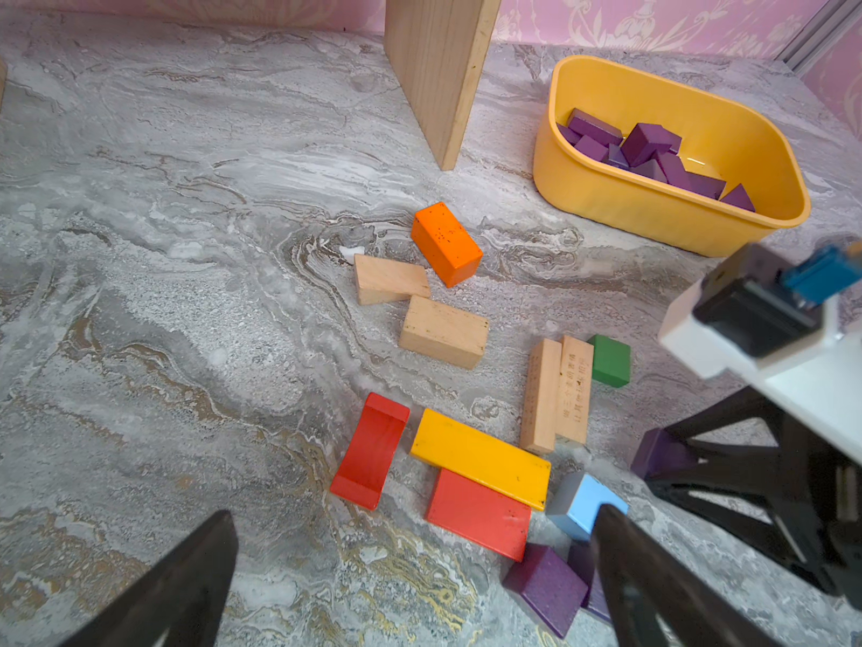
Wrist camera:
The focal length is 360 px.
[INFO] end effector to the red arch block located at x=364, y=468 axial: 9.8 cm
[INFO] remaining stroke from the jaw tips to the light-blue cube: 8.1 cm
[INFO] TCP line-up move for the purple brick located at x=540, y=580: right 6.8 cm, down 12.1 cm
[INFO] axial distance tip to the purple brick located at x=540, y=580: 5.3 cm
[INFO] the light-blue cube left-right relation to gripper: right
